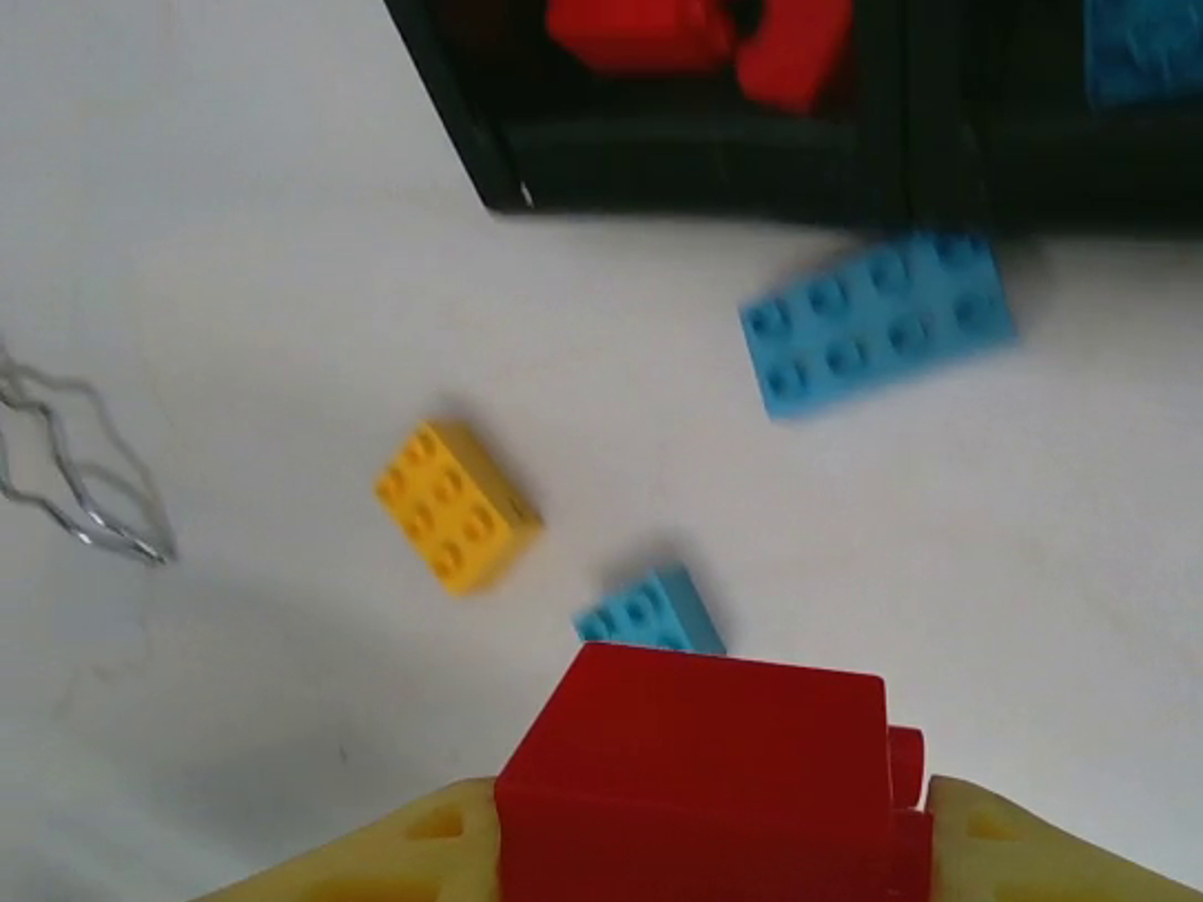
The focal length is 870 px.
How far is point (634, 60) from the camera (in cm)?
24.1
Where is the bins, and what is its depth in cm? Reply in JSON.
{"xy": [667, 171], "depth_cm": 21.6}
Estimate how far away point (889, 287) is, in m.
0.210
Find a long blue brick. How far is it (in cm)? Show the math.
Pixel: (882, 324)
Edges: (753, 360), (999, 273)
Apparent size = √((999 − 753)² + (360 − 273)²) = 261 px
Physical size ≈ 6.3 cm
Distance = focal length × physical size / apparent size = 870 × 6.3 / 261 = 21.0 cm
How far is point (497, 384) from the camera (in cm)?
28.3
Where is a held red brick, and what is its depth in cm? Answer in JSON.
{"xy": [698, 858], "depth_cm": 8.0}
